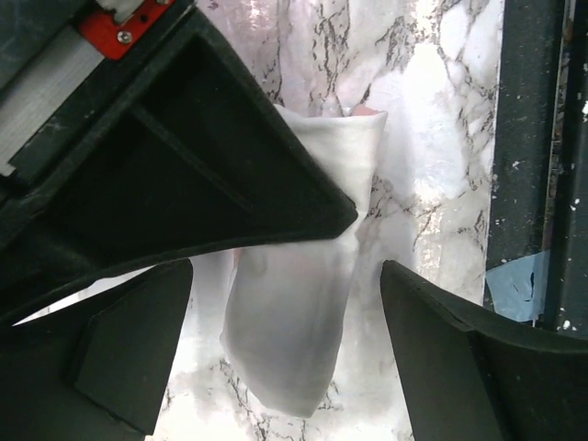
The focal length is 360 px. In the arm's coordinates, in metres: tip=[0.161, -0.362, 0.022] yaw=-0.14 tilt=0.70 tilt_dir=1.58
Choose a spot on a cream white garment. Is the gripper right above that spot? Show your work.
Cream white garment: pixel (280, 339)
Where the gripper would land: (281, 270)
Offset right in the image ≈ 0.002 m
Offset up in the image ≈ -0.022 m
Image right, in the arm's axes = (cos(yaw), sin(yaw)) = (cos(-0.14), sin(-0.14)) = (0.990, -0.140)
Image up, in the arm's axes = (-sin(yaw), cos(yaw)) = (0.140, 0.990)
Move = offset right × image right + offset up × image up = 0.002 × (0.990, -0.140) + (-0.022) × (0.140, 0.990) = (-0.001, -0.022) m
New position = tip + move = (0.161, -0.362) + (-0.001, -0.022) = (0.160, -0.384) m
Length of the move = √((-0.001)² + (-0.022)²) = 0.022 m
Lined up (within 0.02 m)? 0.022 ≥ 0.02, so no
